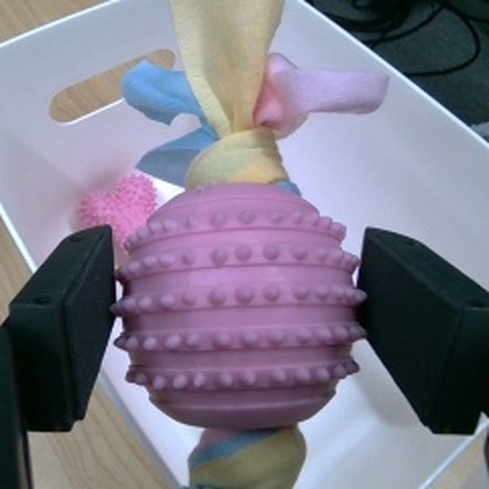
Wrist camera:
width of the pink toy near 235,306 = 0.046 metres
